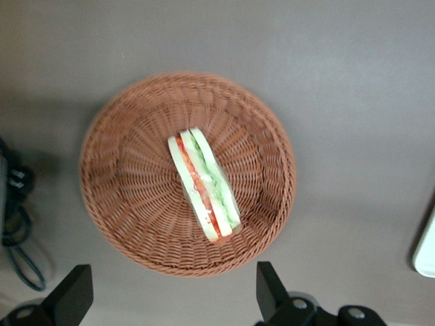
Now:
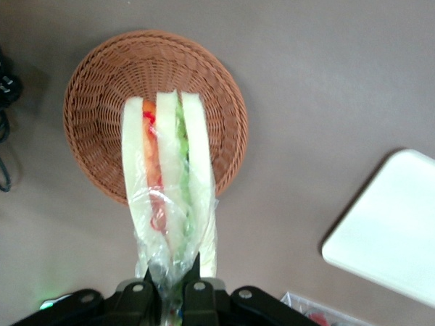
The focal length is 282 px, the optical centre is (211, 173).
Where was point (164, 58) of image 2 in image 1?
[176, 102]
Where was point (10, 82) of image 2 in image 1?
[20, 174]
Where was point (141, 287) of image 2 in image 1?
on the gripper
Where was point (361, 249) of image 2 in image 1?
out of view
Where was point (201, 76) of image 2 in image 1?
[221, 109]
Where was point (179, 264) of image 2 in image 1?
moved
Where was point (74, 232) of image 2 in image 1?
[124, 315]
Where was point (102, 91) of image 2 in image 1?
[118, 156]
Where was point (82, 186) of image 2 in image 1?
[120, 263]
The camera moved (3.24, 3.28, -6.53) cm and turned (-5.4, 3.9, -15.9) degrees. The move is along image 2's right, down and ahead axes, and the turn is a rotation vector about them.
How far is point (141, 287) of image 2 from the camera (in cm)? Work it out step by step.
Match in image 1: it moves with the camera, so can't triangulate
Depth: about 11.6 cm
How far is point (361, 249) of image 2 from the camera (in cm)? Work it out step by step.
Match in image 1: out of view, so can't triangulate
Depth: about 57.2 cm
